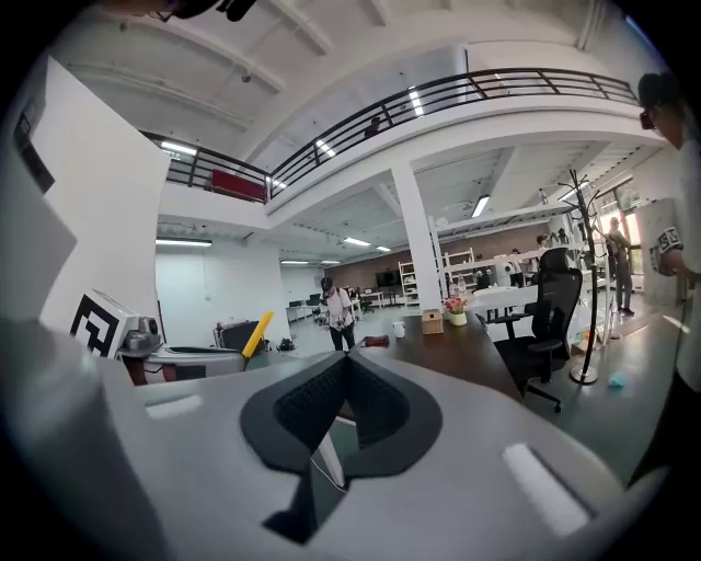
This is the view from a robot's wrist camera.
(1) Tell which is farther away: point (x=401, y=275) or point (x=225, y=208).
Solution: Point (x=401, y=275)
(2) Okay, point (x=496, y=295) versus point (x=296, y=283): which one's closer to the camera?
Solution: Point (x=496, y=295)
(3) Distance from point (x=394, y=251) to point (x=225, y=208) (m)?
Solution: 4.67 meters
